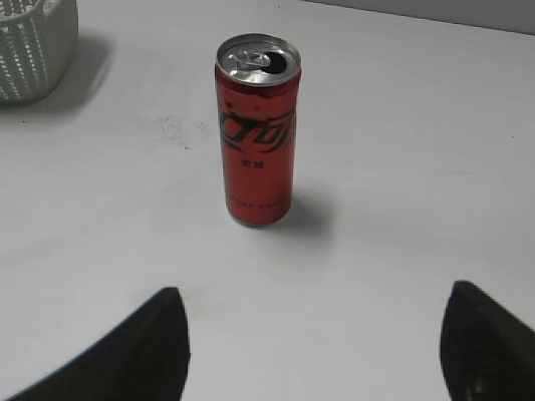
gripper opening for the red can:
0.050 m
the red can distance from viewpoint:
0.315 m
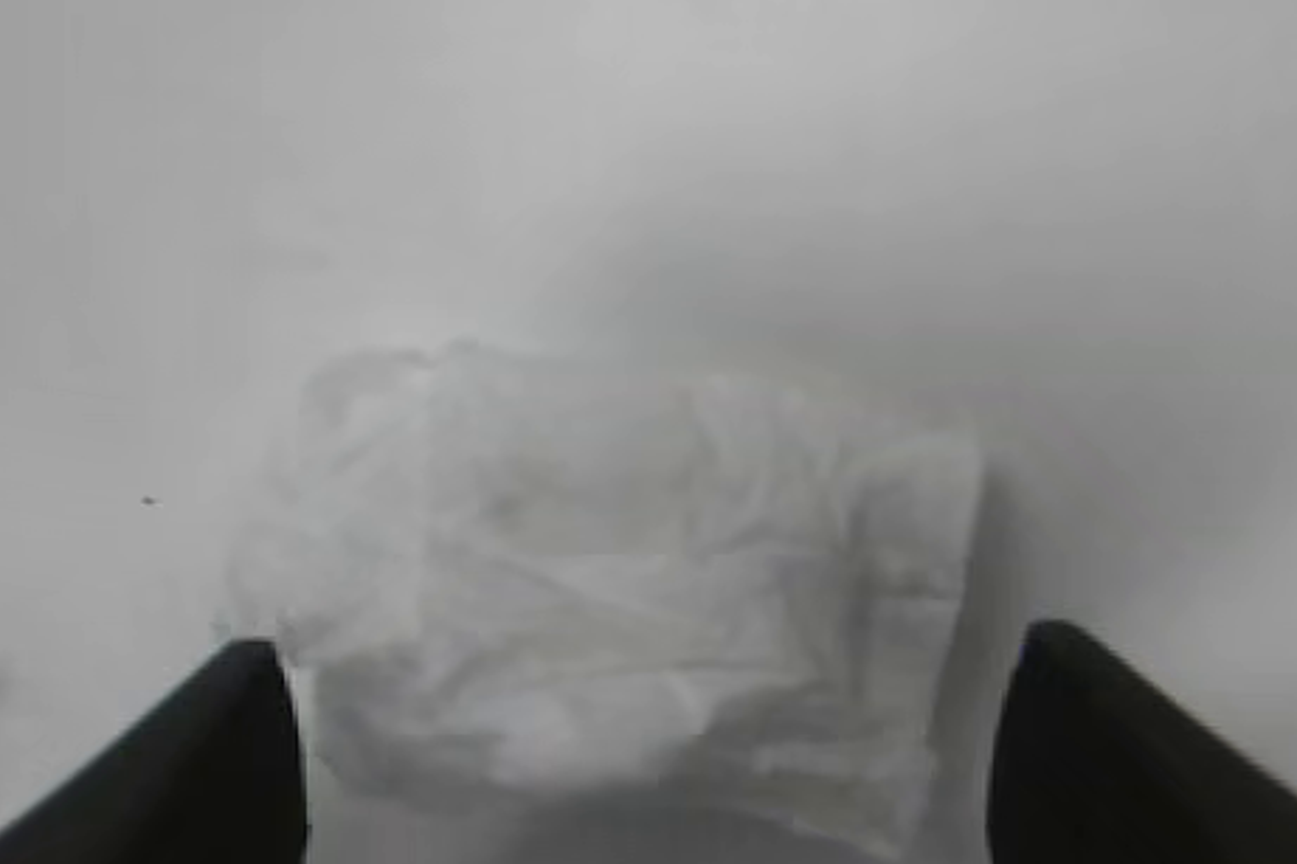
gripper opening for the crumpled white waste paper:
0.041 m
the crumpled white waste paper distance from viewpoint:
0.131 m
